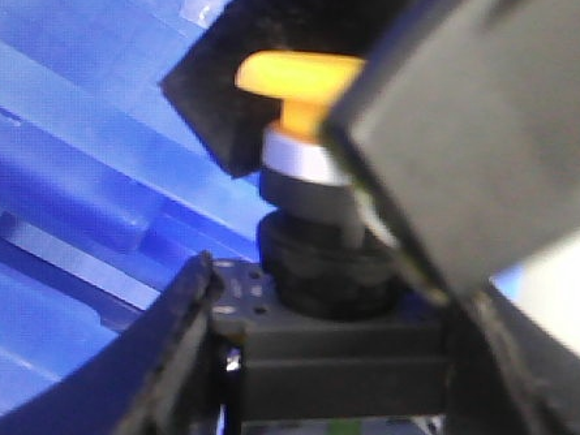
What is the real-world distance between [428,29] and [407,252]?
0.077 feet

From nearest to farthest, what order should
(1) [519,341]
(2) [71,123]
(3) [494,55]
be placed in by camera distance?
(3) [494,55]
(1) [519,341]
(2) [71,123]

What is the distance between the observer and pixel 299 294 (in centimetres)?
10.0

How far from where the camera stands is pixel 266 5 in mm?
106

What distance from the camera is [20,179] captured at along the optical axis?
0.610ft

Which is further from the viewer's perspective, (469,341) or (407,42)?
(469,341)

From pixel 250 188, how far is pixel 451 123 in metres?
0.13

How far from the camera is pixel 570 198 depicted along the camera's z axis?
67 millimetres

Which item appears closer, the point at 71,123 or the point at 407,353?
the point at 407,353

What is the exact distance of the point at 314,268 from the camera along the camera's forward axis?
0.10 meters

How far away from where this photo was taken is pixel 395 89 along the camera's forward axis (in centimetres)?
6.0

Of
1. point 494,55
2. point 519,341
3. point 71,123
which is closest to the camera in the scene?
point 494,55

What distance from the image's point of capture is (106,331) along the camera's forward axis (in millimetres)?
179

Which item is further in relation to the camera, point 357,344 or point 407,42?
point 357,344

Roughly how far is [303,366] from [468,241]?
0.04 meters

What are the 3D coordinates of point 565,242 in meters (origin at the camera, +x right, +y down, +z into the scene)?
(0.030, 0.003, 0.070)

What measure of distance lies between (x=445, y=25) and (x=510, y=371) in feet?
0.14

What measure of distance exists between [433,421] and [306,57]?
0.06 m

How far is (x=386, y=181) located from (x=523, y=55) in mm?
18

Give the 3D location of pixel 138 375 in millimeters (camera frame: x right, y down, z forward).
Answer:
(-17, 18, 76)

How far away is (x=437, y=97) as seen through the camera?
61 millimetres

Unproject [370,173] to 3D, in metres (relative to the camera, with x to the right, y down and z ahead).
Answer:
(0.008, -0.004, 0.063)

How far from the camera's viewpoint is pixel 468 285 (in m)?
0.07
